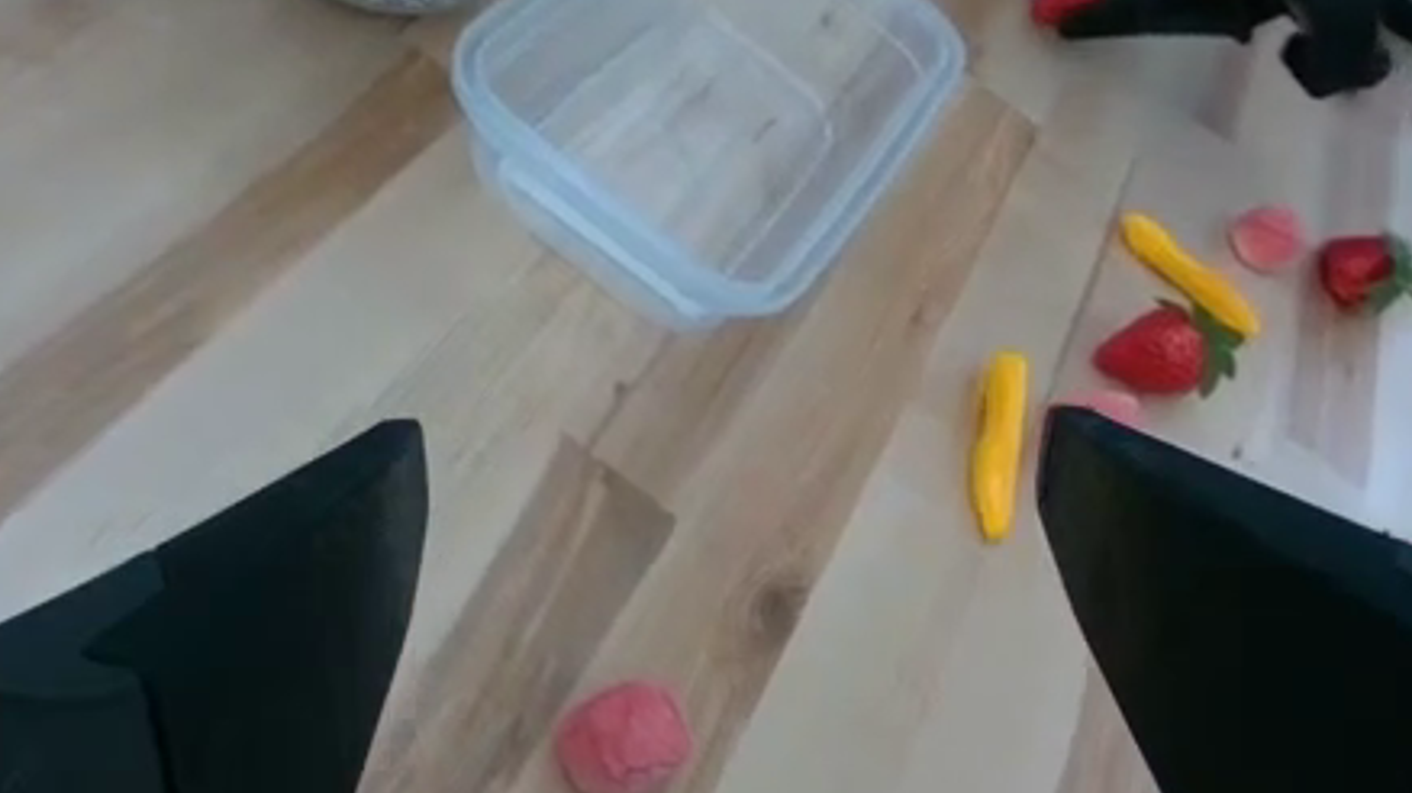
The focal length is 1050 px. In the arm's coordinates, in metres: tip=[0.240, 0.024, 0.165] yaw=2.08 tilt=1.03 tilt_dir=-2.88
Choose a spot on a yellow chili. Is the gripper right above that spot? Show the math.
Yellow chili: at (1149, 240)
Where the gripper would land: (393, 772)
Gap right in the picture ≈ 0.275 m
Gap up in the picture ≈ 0.216 m
Picture right, in the arm's axes = (cos(yaw), sin(yaw)) = (cos(2.08), sin(2.08)) = (-0.487, 0.873)
Picture up, in the arm's axes = (-sin(yaw), cos(yaw)) = (-0.873, -0.487)
Move = gap right · picture right + gap up · picture up = 0.275 · (-0.487, 0.873) + 0.216 · (-0.873, -0.487) = (-0.322, 0.135) m
Target = tip + move = (0.240, 0.024) + (-0.322, 0.135) = (-0.082, 0.159) m
Length of the move = √((-0.322)² + 0.135²) = 0.349 m
Lined up (within 0.02 m)? 0.349 ≥ 0.02, so no
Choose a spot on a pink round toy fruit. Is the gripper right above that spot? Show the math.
Pink round toy fruit: at (627, 739)
Where the gripper would land: (393, 772)
Gap right in the picture ≈ 0.048 m
Gap up in the picture ≈ 0.006 m
Picture right, in the arm's axes = (cos(yaw), sin(yaw)) = (cos(2.08), sin(2.08)) = (-0.487, 0.873)
Picture up, in the arm's axes = (-sin(yaw), cos(yaw)) = (-0.873, -0.487)
Move = gap right · picture right + gap up · picture up = 0.048 · (-0.487, 0.873) + 0.006 · (-0.873, -0.487) = (-0.029, 0.039) m
Target = tip + move = (0.240, 0.024) + (-0.029, 0.039) = (0.211, 0.063) m
Length of the move = √((-0.029)² + 0.039²) = 0.049 m
Lined up (within 0.02 m)? 0.049 ≥ 0.02, so no
